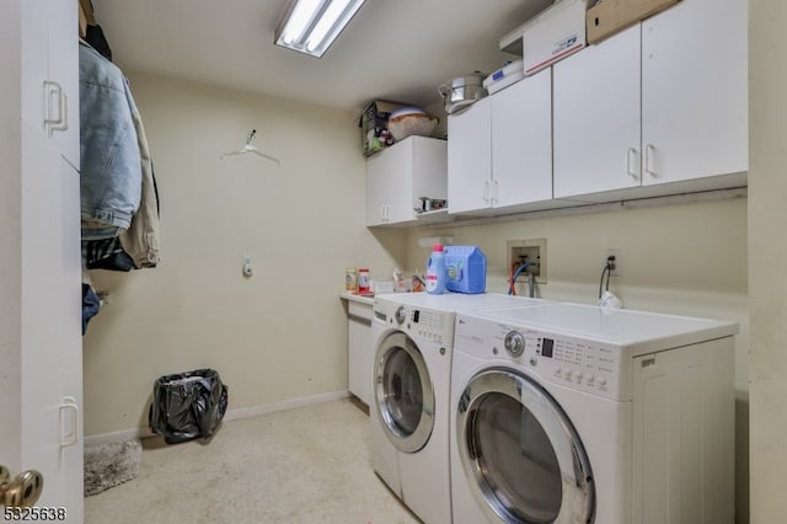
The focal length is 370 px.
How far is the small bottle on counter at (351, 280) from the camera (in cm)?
306.6
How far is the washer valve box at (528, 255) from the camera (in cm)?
216.1
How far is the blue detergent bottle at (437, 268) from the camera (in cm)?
215.6
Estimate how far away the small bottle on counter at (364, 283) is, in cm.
300.4
